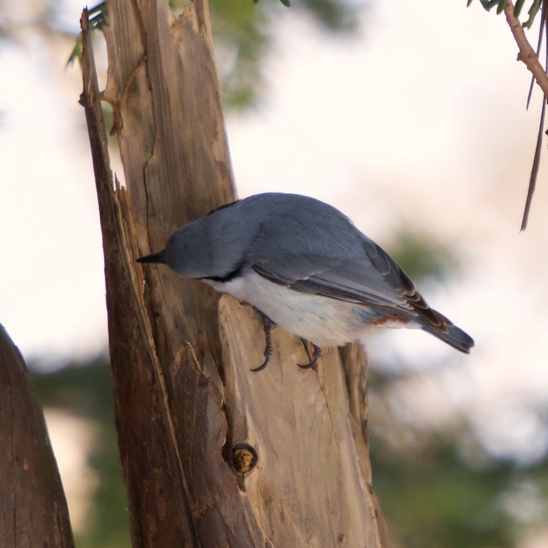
Operator: What's the camera's distance to the gray bird (inches)?
Robot: Roughly 12.2 in.
